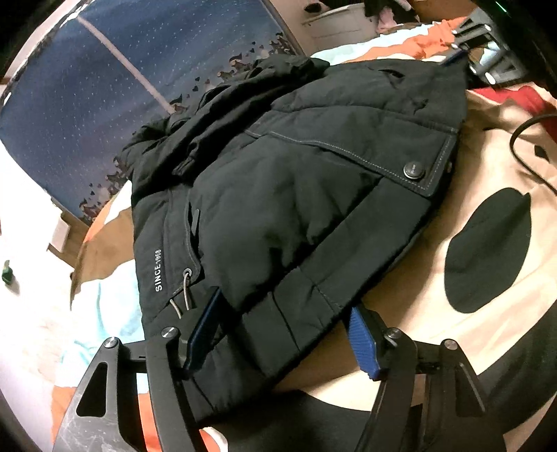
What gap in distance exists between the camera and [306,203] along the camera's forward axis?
11.7 centimetres

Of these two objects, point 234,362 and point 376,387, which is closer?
point 376,387

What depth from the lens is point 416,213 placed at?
0.095 m

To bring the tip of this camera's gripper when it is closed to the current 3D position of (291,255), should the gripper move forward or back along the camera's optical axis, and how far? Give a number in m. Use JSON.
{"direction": "back", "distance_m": 0.019}

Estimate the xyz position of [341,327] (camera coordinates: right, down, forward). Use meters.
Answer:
(0.032, 0.048, 0.100)

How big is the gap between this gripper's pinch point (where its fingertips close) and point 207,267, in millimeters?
49

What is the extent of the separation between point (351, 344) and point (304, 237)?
60 millimetres

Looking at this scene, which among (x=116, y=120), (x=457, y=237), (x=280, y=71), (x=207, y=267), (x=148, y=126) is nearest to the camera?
(x=457, y=237)

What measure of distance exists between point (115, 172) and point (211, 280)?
103.7 cm

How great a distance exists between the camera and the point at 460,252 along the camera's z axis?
8.8cm

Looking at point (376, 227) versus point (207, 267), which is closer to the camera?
point (376, 227)

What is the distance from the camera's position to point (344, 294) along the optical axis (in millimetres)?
96

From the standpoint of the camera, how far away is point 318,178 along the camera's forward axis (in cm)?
12.0

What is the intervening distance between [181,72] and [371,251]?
106.2 centimetres

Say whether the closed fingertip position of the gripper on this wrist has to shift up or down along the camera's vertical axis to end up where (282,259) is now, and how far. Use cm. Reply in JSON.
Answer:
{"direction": "up", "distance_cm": 2.2}

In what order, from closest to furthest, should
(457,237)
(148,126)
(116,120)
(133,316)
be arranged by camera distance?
(457,237)
(133,316)
(148,126)
(116,120)

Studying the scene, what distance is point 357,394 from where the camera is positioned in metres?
0.071

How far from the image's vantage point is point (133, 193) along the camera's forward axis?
316 millimetres

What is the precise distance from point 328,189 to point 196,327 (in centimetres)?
9.7

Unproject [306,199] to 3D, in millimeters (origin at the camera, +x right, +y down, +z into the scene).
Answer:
(15, -19, 118)

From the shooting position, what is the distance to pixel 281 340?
9.8 centimetres

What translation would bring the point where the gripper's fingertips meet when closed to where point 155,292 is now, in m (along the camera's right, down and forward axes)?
(-0.105, 0.015, 0.023)

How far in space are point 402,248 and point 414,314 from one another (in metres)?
0.036

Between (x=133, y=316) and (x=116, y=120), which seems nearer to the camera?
(x=133, y=316)

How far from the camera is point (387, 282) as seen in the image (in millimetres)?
107

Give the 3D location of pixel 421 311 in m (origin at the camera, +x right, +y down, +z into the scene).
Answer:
(0.074, 0.041, 0.088)

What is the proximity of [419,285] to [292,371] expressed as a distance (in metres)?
0.082
